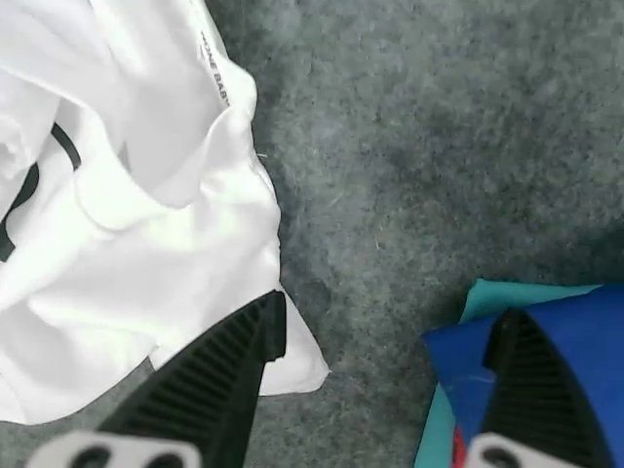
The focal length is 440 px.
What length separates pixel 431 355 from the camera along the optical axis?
0.19 m

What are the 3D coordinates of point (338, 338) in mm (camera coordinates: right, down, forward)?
(8, 50, 211)

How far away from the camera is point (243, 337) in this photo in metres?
0.11

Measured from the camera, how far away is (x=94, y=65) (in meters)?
0.16

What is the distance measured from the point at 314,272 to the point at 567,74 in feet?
0.46

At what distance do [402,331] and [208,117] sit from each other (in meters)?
0.13

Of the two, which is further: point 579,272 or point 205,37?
point 579,272

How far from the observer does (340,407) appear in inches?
8.68

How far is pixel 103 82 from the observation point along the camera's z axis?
0.16 m

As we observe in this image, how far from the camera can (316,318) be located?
0.21 meters

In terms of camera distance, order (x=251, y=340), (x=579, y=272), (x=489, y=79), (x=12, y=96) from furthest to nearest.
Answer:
1. (x=579, y=272)
2. (x=489, y=79)
3. (x=12, y=96)
4. (x=251, y=340)

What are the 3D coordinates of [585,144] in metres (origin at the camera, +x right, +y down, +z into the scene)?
(0.119, -0.040, 0.198)

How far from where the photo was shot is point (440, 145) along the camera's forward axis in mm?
192

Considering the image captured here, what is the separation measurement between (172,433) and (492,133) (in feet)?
0.56

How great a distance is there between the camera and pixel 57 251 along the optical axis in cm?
16.4

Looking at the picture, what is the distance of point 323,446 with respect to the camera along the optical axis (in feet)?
0.74

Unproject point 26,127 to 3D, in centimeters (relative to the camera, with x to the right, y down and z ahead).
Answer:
(-10.8, -3.9, 16.1)

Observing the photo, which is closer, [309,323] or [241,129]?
[241,129]

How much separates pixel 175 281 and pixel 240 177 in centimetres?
4.8

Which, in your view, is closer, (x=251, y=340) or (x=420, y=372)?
(x=251, y=340)

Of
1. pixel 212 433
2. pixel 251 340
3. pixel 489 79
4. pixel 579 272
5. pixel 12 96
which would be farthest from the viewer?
pixel 579 272

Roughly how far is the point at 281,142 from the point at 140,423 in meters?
0.13

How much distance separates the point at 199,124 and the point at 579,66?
0.532ft
